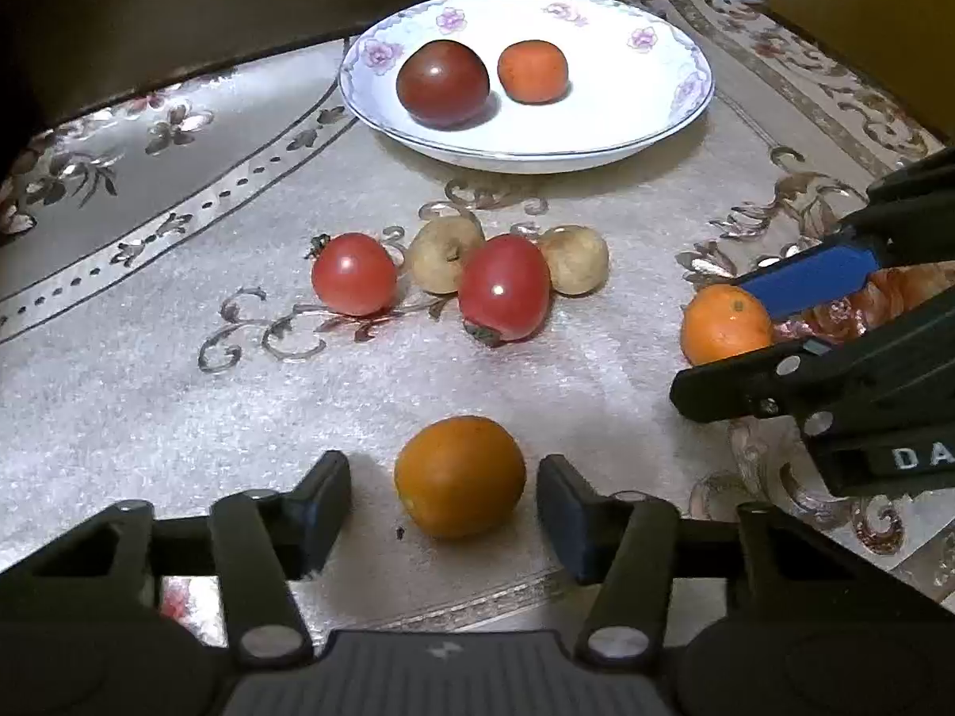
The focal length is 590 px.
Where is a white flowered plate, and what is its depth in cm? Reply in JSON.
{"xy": [643, 81], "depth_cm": 28.1}
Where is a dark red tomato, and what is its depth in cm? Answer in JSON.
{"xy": [445, 84], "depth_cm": 24.8}
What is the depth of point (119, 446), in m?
0.180
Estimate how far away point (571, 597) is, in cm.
14.4
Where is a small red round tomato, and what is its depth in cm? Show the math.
Position in the image: (506, 285)
Opposite edges: (496, 237), (512, 340)
Size in pixels = √((512 - 496)² + (340 - 237)²) = 104 px
Physical size ≈ 3.4 cm
Depth = focal length × physical size / size in pixels = 590 × 3.4 / 104 = 19.3 cm
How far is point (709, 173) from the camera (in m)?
0.249
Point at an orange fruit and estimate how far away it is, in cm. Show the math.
Position in the image: (462, 471)
Opposite edges: (400, 501), (521, 452)
Size in pixels = √((521 - 400)² + (501 - 452)²) = 131 px
Physical size ≈ 3.3 cm
Depth = focal length × physical size / size in pixels = 590 × 3.3 / 131 = 14.9 cm
